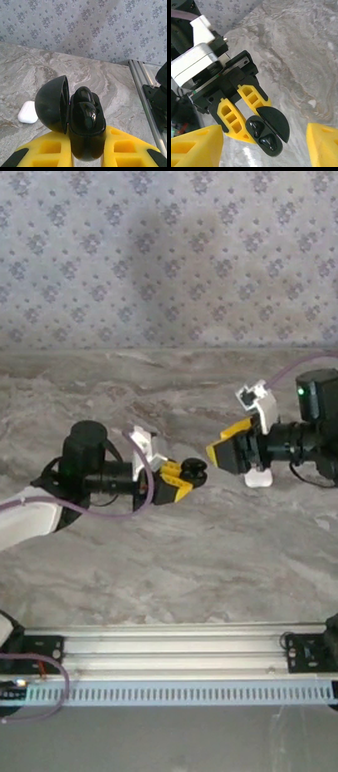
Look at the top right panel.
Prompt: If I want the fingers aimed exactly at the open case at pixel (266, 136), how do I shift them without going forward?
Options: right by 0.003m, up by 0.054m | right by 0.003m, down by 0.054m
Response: right by 0.003m, down by 0.054m

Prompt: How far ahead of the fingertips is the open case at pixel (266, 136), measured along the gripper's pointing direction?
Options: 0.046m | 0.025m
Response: 0.046m

